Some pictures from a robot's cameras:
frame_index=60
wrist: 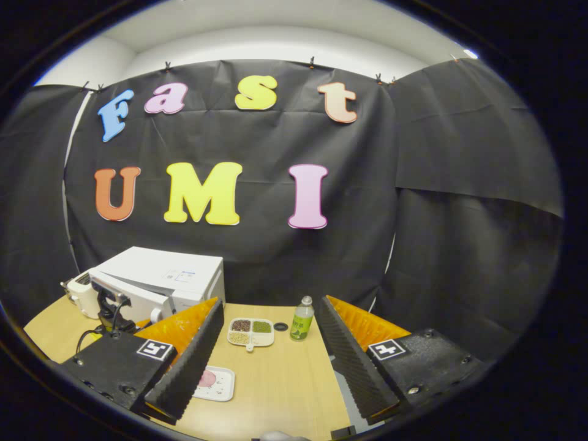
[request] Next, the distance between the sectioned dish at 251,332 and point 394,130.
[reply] 120.7 cm
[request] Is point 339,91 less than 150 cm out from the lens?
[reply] yes
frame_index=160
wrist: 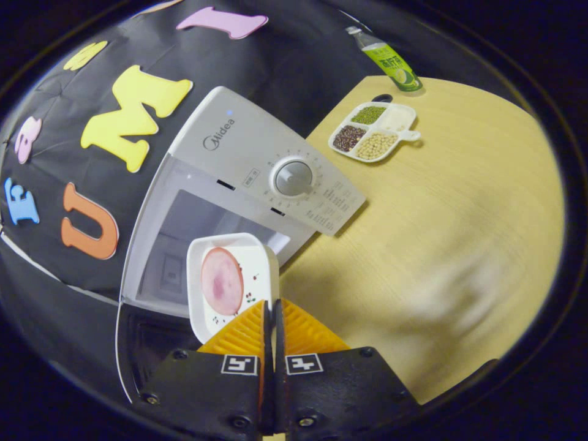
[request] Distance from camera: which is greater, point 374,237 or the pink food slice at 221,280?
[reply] point 374,237
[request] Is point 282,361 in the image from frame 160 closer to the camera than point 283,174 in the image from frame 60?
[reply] yes
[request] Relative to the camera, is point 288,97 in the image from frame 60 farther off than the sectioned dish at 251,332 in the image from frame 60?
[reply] yes
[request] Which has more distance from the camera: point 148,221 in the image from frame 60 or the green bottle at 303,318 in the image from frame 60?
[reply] point 148,221 in the image from frame 60
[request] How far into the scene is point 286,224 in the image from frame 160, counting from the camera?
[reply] 27.7 cm
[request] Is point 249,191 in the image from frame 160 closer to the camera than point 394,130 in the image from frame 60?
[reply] yes
